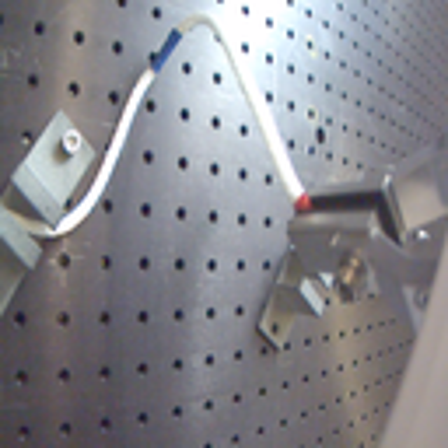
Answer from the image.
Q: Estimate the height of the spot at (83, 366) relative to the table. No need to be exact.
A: about 0 centimetres
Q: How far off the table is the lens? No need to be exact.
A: about 21 centimetres
